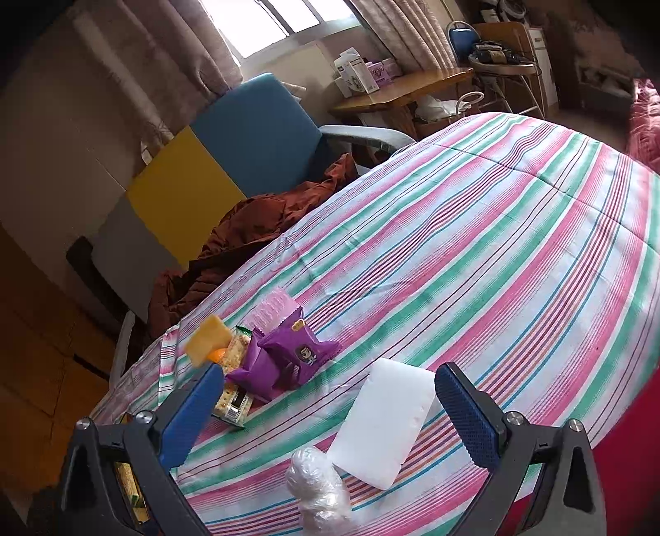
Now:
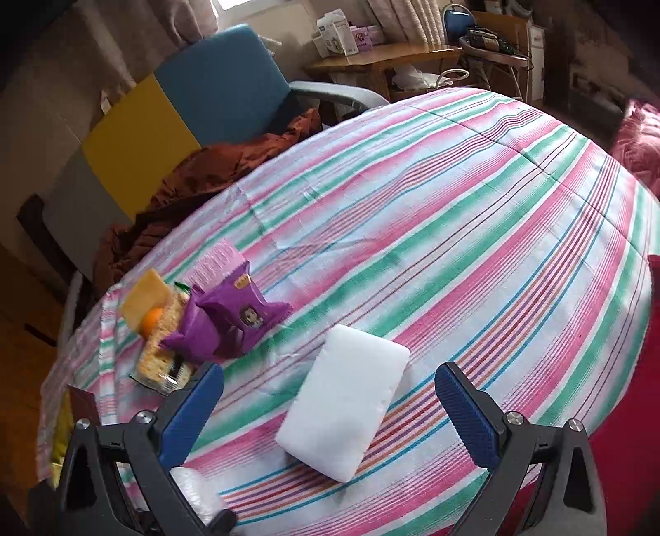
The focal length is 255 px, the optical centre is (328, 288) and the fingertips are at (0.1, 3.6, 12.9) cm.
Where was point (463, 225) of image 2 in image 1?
[486, 259]
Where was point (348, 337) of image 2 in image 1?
[387, 367]
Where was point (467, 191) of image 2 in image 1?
[489, 225]
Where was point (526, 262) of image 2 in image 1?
[544, 286]
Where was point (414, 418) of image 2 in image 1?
[444, 434]
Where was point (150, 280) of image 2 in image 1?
[212, 323]
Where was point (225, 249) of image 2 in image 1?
[280, 296]
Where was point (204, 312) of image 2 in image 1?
[265, 351]
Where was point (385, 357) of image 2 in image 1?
[418, 382]
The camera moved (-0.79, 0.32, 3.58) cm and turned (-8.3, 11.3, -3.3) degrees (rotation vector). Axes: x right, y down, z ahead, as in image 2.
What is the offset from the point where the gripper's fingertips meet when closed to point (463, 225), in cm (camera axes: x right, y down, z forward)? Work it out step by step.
Same point in image 1: (486, 259)
Lens distortion: too large to triangulate
Depth ≈ 20.5 cm
Right of the camera ≈ 12.4 cm
Down from the camera ≈ -5.8 cm
Offset = (right, down, depth) − fingertips = (12.4, -5.8, 20.5) − (0.1, 3.6, 12.9) = (12.3, -9.4, 7.6) cm
Between the fingers? no
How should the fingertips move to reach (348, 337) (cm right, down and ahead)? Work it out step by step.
Same point in image 1: (387, 367)
Lens distortion: too large to triangulate
Depth ≈ 16.9 cm
Right of the camera = (x − centre x) × depth ÷ focal length = (348 − 328) × 16.9 ÷ 255 = 1.3 cm
Down from the camera = (y − centre y) × depth ÷ focal length = (337 − 288) × 16.9 ÷ 255 = 3.2 cm
Offset = (right, down, depth) − fingertips = (1.3, 3.2, 16.9) − (0.1, 3.6, 12.9) = (1.2, -0.4, 4.0) cm
Between the fingers? no
